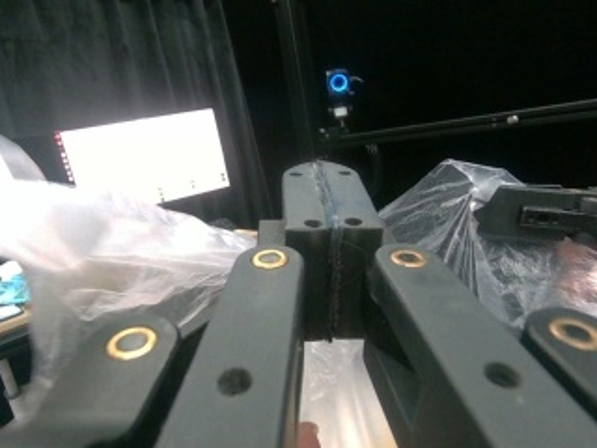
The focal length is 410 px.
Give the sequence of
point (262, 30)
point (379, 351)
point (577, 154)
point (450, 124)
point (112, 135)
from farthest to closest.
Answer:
1. point (112, 135)
2. point (262, 30)
3. point (450, 124)
4. point (577, 154)
5. point (379, 351)

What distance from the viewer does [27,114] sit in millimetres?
1649

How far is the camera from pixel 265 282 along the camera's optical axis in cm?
7.4

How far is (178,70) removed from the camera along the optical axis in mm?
1958

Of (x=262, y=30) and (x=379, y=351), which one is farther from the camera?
(x=262, y=30)

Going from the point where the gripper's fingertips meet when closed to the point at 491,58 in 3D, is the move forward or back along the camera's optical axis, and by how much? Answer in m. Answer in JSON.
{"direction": "forward", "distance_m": 0.923}

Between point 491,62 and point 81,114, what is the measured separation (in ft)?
5.358

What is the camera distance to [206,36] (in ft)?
6.515

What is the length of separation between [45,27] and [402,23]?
1484mm

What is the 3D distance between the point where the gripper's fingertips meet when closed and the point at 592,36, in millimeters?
1107

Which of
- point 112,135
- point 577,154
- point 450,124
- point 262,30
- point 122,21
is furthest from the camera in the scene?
point 122,21

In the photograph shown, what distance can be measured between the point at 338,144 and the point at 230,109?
865mm

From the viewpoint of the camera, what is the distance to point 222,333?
0.061 metres

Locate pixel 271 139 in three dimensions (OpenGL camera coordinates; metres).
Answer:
(-0.094, 0.296, -1.414)

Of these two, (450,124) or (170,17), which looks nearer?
(450,124)

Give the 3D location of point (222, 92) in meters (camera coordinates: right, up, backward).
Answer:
(-0.377, 0.656, -2.014)

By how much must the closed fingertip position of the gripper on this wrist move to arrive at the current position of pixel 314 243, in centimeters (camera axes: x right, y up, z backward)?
(0.0, -0.9, 1.6)

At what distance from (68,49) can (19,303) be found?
118.3 cm

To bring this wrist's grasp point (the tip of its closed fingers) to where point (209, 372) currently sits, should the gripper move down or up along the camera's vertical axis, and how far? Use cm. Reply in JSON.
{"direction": "down", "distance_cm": 2.5}

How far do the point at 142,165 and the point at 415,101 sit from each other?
1.018m

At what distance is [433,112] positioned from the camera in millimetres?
1161

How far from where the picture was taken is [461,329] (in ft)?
0.203

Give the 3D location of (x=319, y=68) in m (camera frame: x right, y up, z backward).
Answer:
(0.072, 0.522, -1.355)

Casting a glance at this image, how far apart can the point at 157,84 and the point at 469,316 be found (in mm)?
2098

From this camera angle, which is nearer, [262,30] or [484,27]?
[484,27]

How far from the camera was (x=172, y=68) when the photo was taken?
76.99 inches

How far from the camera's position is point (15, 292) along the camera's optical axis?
1115 millimetres
